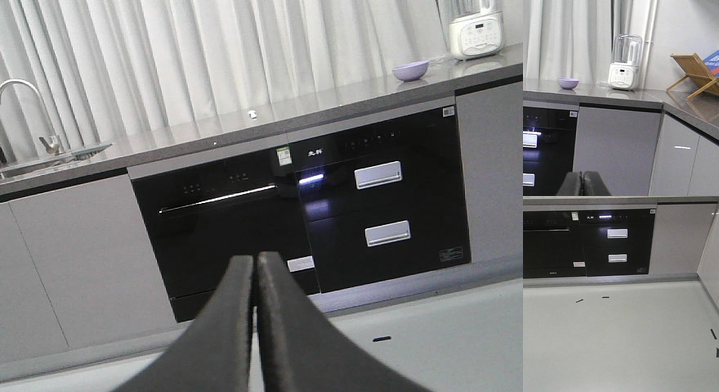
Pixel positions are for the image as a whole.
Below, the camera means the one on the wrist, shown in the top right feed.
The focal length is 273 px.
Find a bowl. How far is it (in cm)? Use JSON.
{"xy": [569, 83], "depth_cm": 159.4}
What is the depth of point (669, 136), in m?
1.406
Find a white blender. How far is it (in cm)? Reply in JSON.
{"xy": [623, 63], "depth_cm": 182.1}
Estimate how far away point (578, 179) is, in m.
0.106
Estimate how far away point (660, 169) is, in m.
1.492
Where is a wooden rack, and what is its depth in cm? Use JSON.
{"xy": [694, 74], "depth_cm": 186.6}
